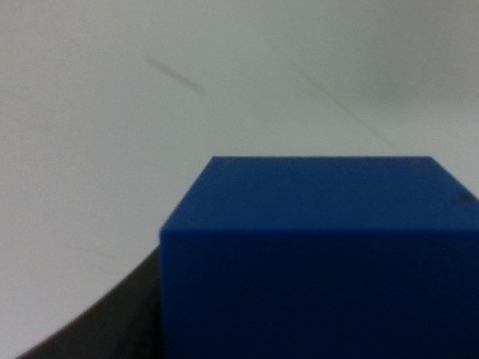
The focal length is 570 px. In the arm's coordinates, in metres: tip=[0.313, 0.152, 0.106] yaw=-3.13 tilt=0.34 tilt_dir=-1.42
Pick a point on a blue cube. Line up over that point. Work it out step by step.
Blue cube: pixel (337, 255)
Spot straight below the gripper: (323, 282)
Error right in the picture ≈ 0.002 m
Error up in the picture ≈ 0.011 m
Picture right, in the arm's axes = (cos(yaw), sin(yaw)) = (cos(-3.13), sin(-3.13)) = (-1.000, -0.012)
Picture up, in the arm's axes = (-sin(yaw), cos(yaw)) = (0.012, -1.000)
Move = error right × picture right + error up × picture up = 0.002 × (-1.000, -0.012) + 0.011 × (0.012, -1.000) = (-0.002, -0.011) m
Goal = tip + move = (0.313, 0.152) + (-0.002, -0.011) = (0.311, 0.141) m
Length of the move = √((-0.002)² + (-0.011)²) = 0.011 m
Lined up to begin with (within 0.02 m)? 0.011 < 0.02, so yes
